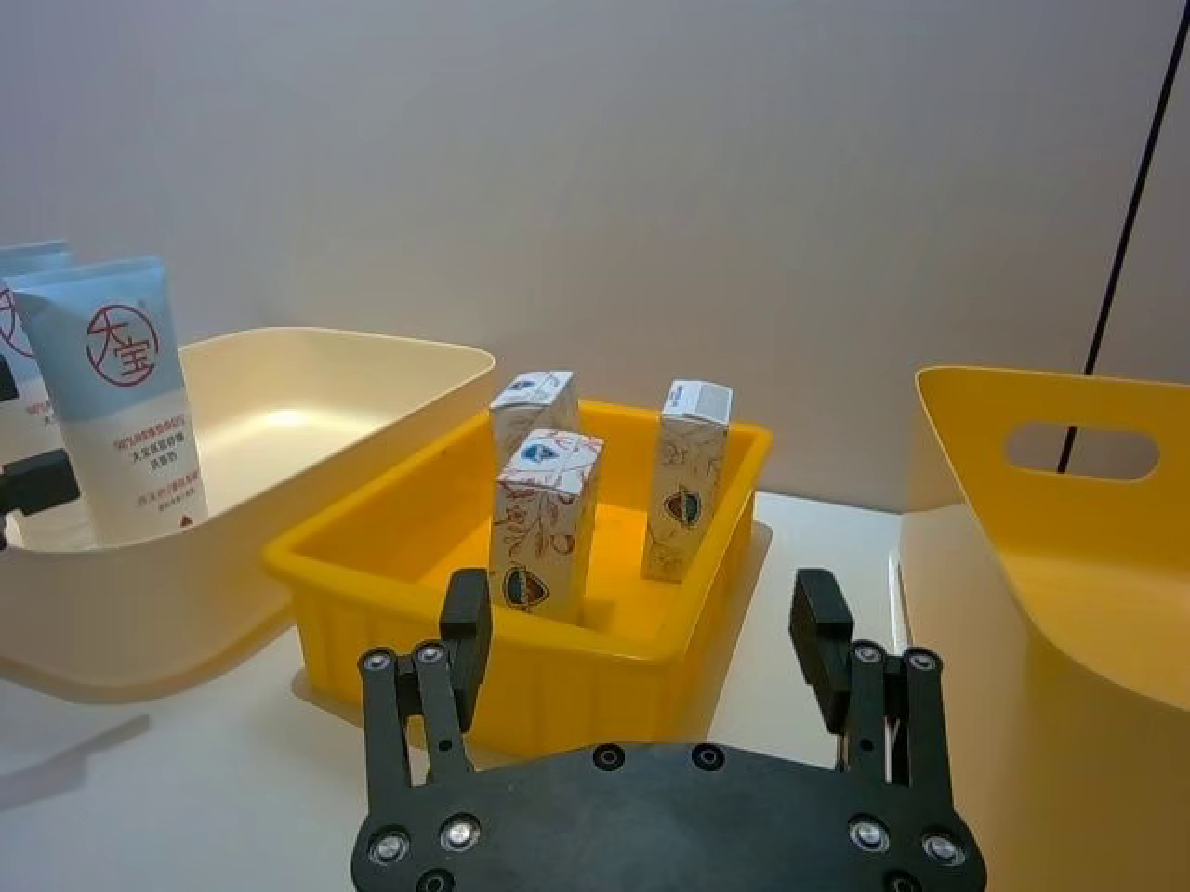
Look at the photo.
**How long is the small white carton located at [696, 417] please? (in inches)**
Measured end to end, the small white carton located at [696, 417] is approximately 4.4 inches.

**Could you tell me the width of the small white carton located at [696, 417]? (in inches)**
To grasp the small white carton located at [696, 417], the gripper must open about 1.3 inches.

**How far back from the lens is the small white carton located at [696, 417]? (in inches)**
The camera sees the small white carton located at [696, 417] at a depth of 14.5 inches.

